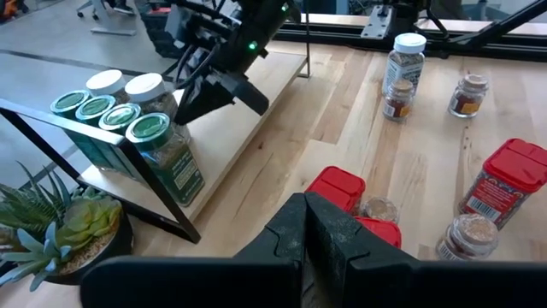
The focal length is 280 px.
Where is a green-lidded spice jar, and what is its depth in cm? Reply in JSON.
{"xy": [162, 145], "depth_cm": 27.5}
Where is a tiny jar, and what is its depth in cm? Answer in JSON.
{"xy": [470, 93], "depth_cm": 41.5}
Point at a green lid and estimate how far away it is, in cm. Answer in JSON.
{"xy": [149, 133], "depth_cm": 26.5}
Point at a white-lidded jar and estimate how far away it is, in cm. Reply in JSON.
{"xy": [105, 84], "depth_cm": 33.4}
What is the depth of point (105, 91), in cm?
33.2
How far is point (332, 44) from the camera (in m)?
0.671
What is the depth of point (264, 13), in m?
0.316
